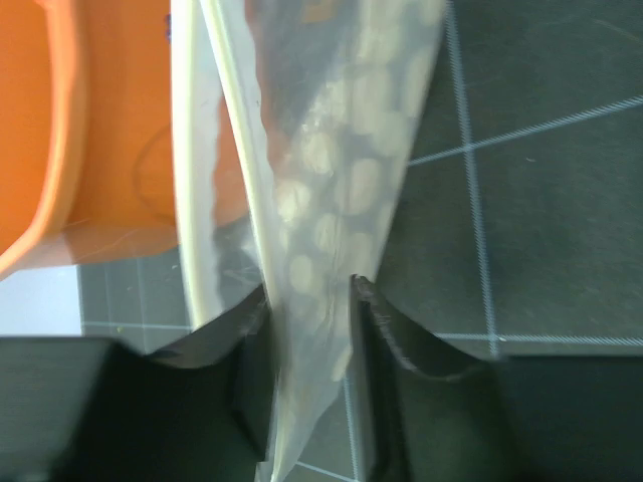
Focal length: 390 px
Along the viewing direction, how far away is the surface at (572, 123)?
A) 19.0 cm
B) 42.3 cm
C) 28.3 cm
A)
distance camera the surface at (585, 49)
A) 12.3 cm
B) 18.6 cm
B)
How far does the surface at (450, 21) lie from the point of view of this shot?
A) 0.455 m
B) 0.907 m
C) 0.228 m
C)
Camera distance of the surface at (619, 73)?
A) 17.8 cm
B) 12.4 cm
A)
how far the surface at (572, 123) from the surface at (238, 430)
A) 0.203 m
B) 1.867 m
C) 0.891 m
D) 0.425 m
A)
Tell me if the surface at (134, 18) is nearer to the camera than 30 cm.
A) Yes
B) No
A)
